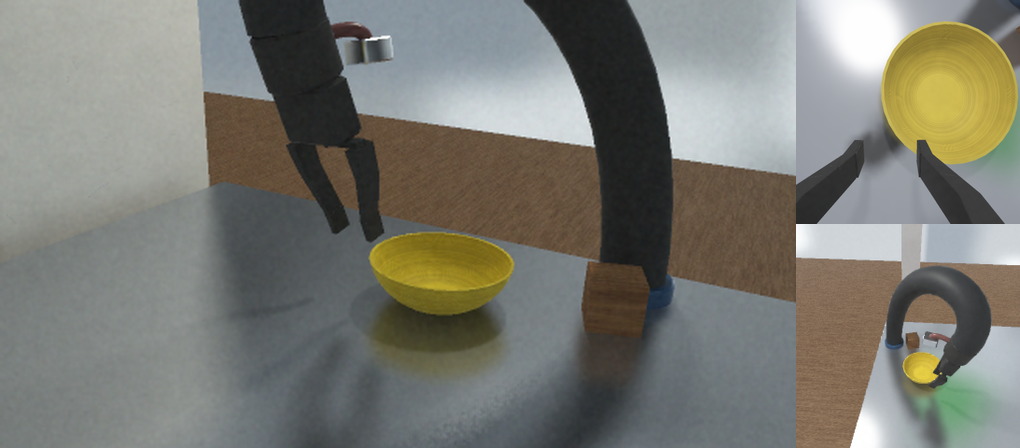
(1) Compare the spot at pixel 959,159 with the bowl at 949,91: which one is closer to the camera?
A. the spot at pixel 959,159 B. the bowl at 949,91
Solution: A. the spot at pixel 959,159
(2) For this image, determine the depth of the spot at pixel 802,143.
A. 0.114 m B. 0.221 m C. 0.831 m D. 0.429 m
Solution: B. 0.221 m
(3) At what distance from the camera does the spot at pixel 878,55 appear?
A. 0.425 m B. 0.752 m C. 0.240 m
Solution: C. 0.240 m
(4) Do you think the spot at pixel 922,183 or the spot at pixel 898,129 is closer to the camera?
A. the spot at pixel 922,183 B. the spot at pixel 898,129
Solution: B. the spot at pixel 898,129
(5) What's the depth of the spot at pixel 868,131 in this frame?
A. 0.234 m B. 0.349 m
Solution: A. 0.234 m
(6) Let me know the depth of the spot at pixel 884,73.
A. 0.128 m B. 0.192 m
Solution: B. 0.192 m
